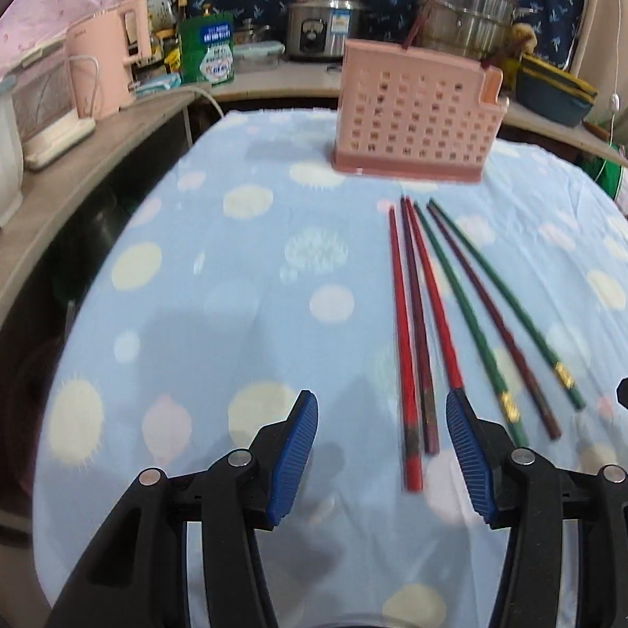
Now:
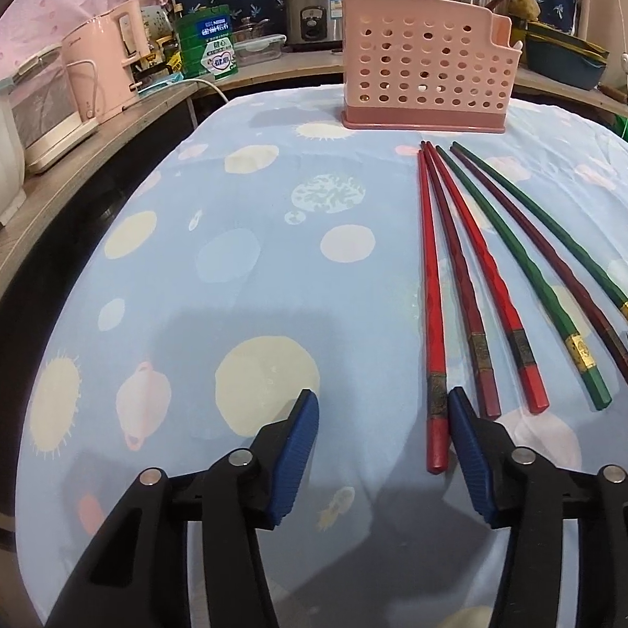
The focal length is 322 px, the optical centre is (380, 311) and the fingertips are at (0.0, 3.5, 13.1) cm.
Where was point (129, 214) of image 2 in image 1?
[133, 243]
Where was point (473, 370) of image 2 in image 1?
[422, 419]
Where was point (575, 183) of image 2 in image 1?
[536, 245]
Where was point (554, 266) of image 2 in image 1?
[501, 331]
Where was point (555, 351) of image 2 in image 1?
[488, 406]
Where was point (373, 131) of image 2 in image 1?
[359, 179]
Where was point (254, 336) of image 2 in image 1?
[257, 383]
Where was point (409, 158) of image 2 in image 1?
[389, 215]
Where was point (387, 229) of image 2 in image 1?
[365, 291]
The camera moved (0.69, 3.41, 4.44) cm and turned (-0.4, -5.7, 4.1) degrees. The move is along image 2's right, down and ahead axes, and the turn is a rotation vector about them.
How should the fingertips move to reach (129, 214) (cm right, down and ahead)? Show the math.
In image 1: (133, 243)
Lens distortion: too large to triangulate
Depth by eye ≈ 20.3 cm
Right of the camera ≈ -21.4 cm
Down from the camera ≈ -8.2 cm
From the fingertips = (right, down, depth) - fingertips = (-21.4, -8.2, 20.3) - (0.0, 3.5, 13.1) = (-21.4, -11.7, 7.2) cm
Would the fingertips close on that exact spot? no
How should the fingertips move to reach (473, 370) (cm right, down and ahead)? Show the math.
In image 1: (422, 419)
Lens distortion: too large to triangulate
Depth by eye ≈ 13.3 cm
Right of the camera ≈ 4.0 cm
Down from the camera ≈ 2.5 cm
From the fingertips = (right, down, depth) - fingertips = (4.0, 2.5, 13.3) - (0.0, 3.5, 13.1) = (4.0, -1.0, 0.2) cm
Would the fingertips close on that exact spot? maybe
